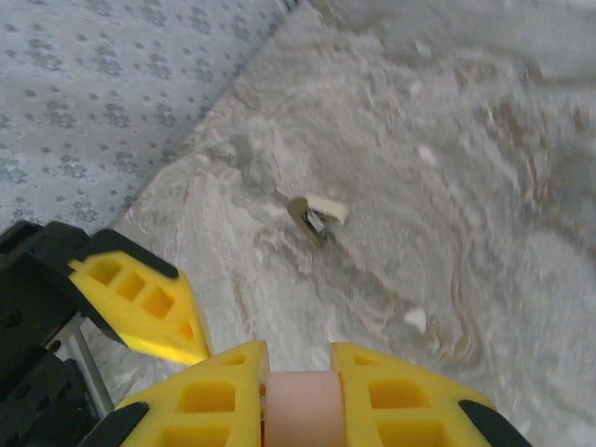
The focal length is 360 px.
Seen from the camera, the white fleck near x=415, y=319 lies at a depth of 12.5 inches.
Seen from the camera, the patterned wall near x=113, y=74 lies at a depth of 23.9 inches.
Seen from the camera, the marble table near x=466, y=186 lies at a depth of 14.0 inches.
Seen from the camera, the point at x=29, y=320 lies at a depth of 5.9 inches.
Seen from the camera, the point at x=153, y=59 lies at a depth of 25.1 inches.
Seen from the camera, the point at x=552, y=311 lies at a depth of 10.7 inches.
